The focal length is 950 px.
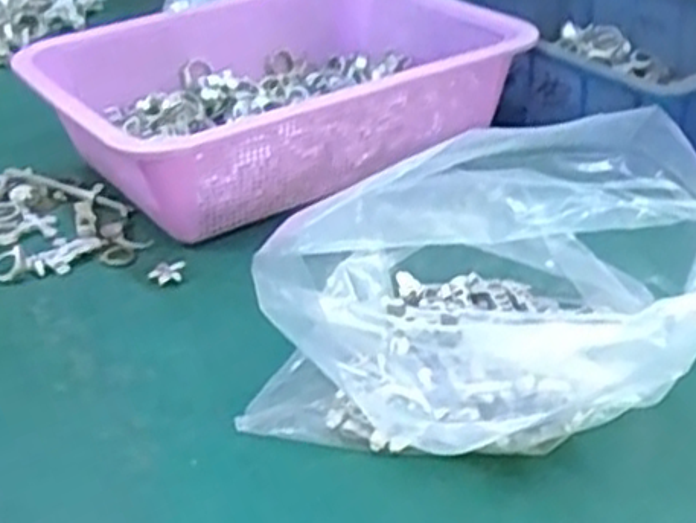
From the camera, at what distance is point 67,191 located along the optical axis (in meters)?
0.630

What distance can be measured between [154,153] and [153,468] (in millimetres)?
174

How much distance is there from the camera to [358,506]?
0.380m

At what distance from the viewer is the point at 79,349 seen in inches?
19.11

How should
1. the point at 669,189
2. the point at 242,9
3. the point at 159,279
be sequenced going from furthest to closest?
1. the point at 242,9
2. the point at 159,279
3. the point at 669,189

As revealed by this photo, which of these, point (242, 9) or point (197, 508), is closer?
point (197, 508)

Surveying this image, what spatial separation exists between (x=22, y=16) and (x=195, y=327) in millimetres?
570

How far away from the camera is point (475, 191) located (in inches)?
15.96

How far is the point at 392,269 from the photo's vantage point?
0.475 m

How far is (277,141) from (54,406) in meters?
0.200

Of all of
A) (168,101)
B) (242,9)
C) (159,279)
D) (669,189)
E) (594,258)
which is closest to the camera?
(669,189)

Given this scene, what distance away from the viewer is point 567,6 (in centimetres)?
78.6

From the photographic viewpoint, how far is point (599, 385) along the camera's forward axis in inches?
13.93

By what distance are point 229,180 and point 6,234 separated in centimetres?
14.9

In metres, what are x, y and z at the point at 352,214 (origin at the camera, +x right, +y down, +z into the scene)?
(0.002, -0.021, 0.417)

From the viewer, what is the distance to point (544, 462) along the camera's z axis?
39.8cm

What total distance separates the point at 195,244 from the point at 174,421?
0.503ft

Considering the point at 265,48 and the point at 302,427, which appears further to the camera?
the point at 265,48

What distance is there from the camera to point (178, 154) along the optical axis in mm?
510

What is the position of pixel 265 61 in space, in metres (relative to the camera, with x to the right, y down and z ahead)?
(-0.063, -0.152, 0.722)

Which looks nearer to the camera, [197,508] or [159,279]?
[197,508]

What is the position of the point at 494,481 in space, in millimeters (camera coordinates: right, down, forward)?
(60, 91, 391)

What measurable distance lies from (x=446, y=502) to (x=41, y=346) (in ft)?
0.752
